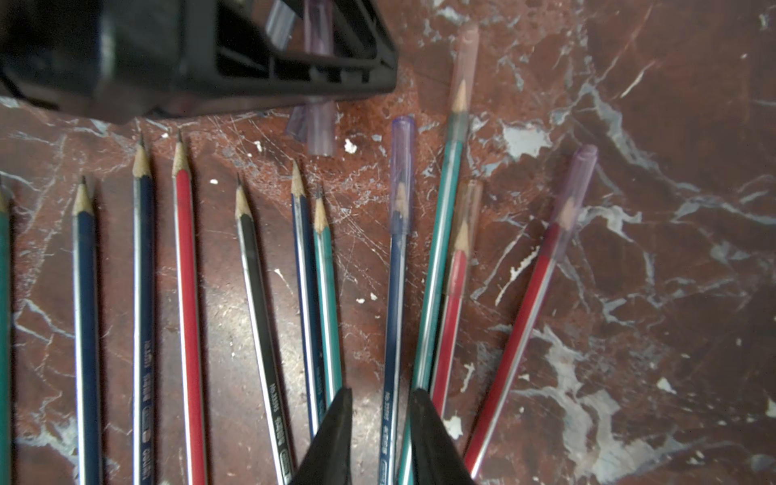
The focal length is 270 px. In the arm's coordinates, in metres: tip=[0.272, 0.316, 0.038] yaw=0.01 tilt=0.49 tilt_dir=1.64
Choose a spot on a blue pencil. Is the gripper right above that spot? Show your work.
Blue pencil: at (395, 315)
Spot straight below the gripper: (383, 367)
Gap right in the picture ≈ 0.005 m
Gap up in the picture ≈ 0.022 m
Picture right, in the arm's axes = (cos(yaw), sin(yaw)) = (cos(0.01), sin(0.01)) = (1.000, 0.010)
Picture up, in the arm's axes = (-sin(yaw), cos(yaw)) = (-0.010, 1.000)
Move = gap right × picture right + gap up × picture up = 0.005 × (1.000, 0.010) + 0.022 × (-0.010, 1.000) = (0.005, 0.022) m
Target = tip + move = (0.272, 0.316) + (0.005, 0.022) = (0.277, 0.338) m
Distance to move = √(0.005² + 0.022²) = 0.023 m
Lined up (within 0.02 m)? 0.023 ≥ 0.02, so no
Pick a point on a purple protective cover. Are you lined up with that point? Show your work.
Purple protective cover: at (402, 167)
Spot straight below the gripper: (383, 367)
Gap right in the picture ≈ 0.007 m
Gap up in the picture ≈ 0.082 m
Picture right, in the arm's axes = (cos(yaw), sin(yaw)) = (cos(0.01), sin(0.01)) = (1.000, 0.010)
Picture up, in the arm's axes = (-sin(yaw), cos(yaw)) = (-0.010, 1.000)
Move = gap right × picture right + gap up × picture up = 0.007 × (1.000, 0.010) + 0.082 × (-0.010, 1.000) = (0.006, 0.082) m
Target = tip + move = (0.272, 0.316) + (0.006, 0.082) = (0.278, 0.398) m
Distance to move = √(0.006² + 0.082²) = 0.082 m
Lined up (within 0.02 m)? 0.082 ≥ 0.02, so no
